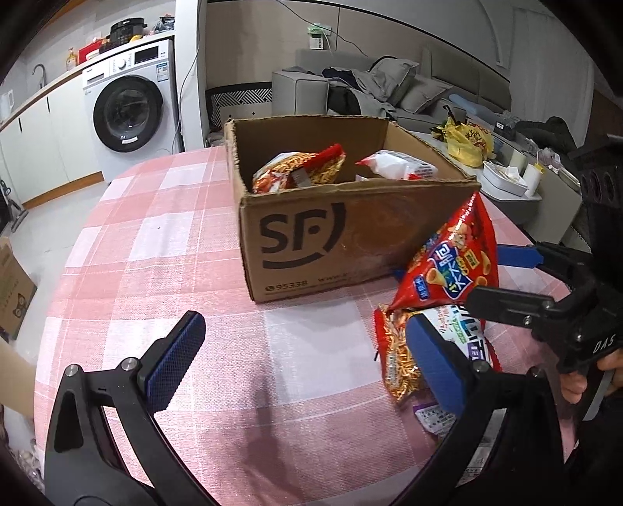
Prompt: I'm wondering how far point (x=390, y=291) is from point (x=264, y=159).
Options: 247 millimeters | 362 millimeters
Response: 247 millimeters

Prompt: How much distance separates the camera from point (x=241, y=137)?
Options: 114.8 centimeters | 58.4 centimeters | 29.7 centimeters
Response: 29.7 centimeters

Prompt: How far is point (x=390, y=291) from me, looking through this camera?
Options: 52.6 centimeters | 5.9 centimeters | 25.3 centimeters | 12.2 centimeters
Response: 25.3 centimeters

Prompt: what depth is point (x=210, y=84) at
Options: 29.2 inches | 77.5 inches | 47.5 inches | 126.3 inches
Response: 77.5 inches

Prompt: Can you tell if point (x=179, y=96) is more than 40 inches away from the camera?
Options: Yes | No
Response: Yes

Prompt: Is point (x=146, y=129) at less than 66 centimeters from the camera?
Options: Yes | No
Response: No

